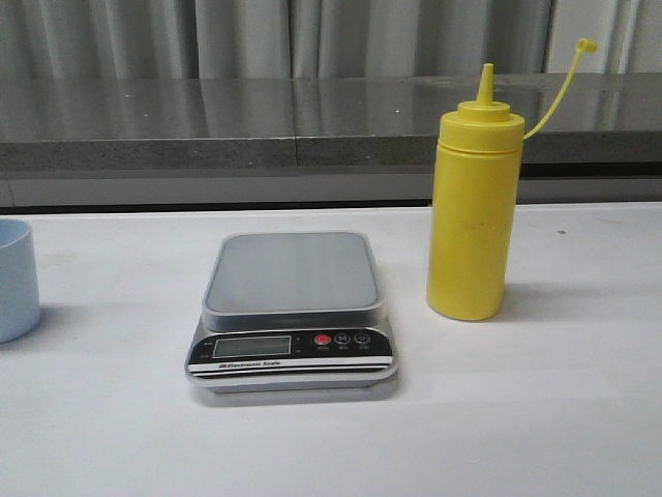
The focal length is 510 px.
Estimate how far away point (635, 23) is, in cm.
115.1
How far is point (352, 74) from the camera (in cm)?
121.9
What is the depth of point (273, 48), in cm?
117.8
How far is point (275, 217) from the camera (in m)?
0.638
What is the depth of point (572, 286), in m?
0.471
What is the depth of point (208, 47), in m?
1.186
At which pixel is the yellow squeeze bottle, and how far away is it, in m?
(481, 145), 0.368 m
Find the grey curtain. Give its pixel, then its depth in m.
(40, 39), 1.260 m
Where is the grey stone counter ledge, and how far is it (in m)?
(598, 122), 1.230 m
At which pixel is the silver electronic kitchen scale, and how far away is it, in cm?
(293, 326), 37.8 cm
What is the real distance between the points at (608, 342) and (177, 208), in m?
0.508
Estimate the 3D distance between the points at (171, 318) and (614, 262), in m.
0.428
